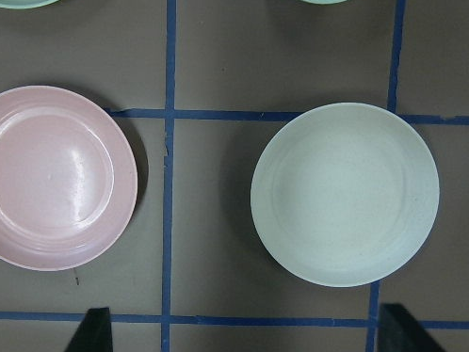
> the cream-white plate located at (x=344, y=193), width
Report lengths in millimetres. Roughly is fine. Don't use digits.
two hundred one millimetres
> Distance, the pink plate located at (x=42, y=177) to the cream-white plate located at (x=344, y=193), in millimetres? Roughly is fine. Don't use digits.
three hundred forty millimetres
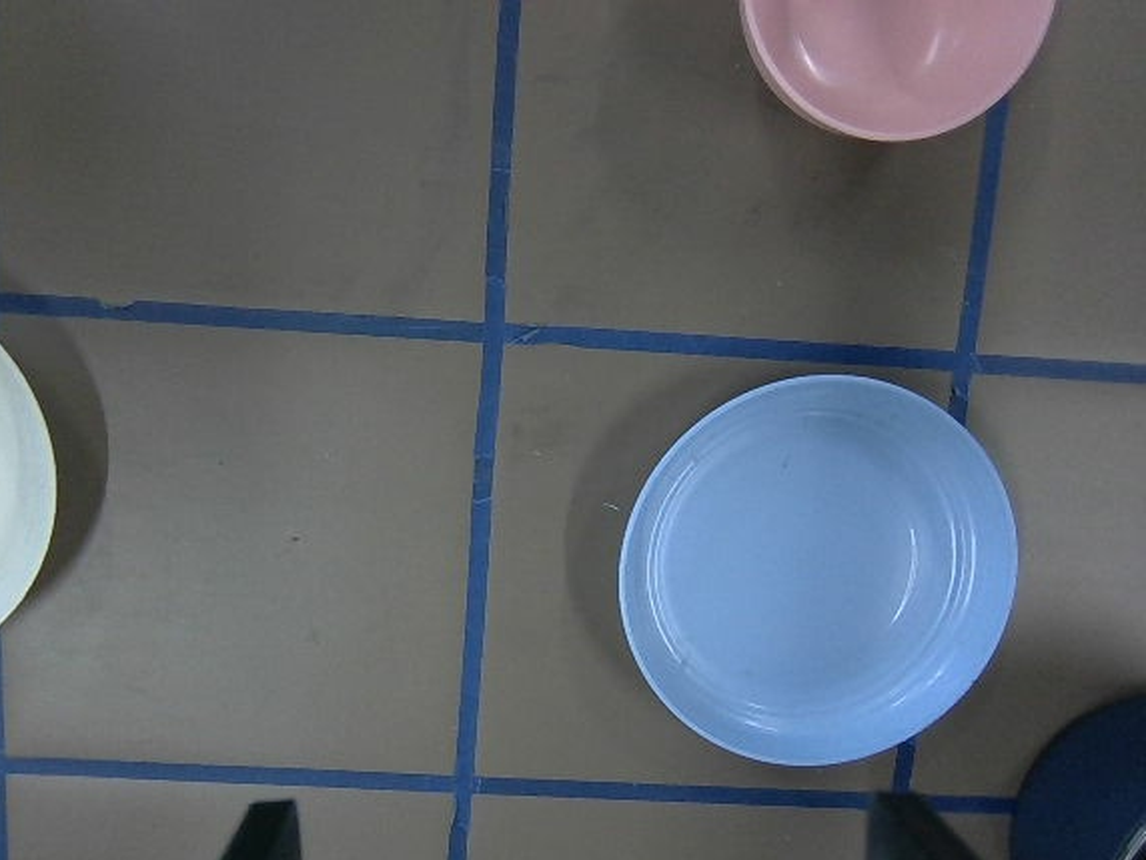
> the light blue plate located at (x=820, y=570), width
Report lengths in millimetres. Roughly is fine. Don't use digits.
two hundred millimetres
